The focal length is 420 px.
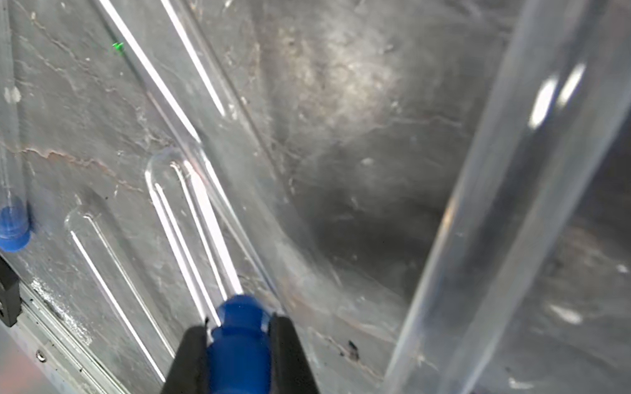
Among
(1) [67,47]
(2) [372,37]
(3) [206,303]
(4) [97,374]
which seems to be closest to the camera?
(2) [372,37]

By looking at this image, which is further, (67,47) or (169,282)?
(169,282)

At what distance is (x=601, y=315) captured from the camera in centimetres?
8.9

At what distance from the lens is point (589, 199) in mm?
78

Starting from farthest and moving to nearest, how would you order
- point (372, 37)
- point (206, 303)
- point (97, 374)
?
point (97, 374) → point (206, 303) → point (372, 37)

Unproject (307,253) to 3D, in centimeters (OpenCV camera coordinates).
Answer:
(-0.3, 1.3, 11.4)

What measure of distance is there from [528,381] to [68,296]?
216 millimetres

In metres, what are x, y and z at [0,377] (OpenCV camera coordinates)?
(-0.362, 0.195, 0.461)

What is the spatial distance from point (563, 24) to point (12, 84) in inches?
6.51

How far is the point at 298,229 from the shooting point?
0.11 metres

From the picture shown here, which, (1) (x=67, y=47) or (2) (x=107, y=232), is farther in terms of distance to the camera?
(2) (x=107, y=232)

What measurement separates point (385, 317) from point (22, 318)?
0.29m

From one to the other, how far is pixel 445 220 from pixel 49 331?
28.4cm

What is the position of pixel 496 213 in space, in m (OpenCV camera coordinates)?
(0.032, 0.002, 0.086)

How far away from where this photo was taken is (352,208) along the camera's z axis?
99 millimetres

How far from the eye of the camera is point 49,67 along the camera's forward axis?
0.12 meters

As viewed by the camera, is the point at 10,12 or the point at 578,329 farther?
the point at 10,12

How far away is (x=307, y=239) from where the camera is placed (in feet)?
0.36

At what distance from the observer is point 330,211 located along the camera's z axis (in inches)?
4.04

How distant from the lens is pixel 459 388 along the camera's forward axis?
0.12m

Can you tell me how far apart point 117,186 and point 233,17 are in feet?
0.27

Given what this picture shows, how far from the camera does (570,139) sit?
0.07 meters
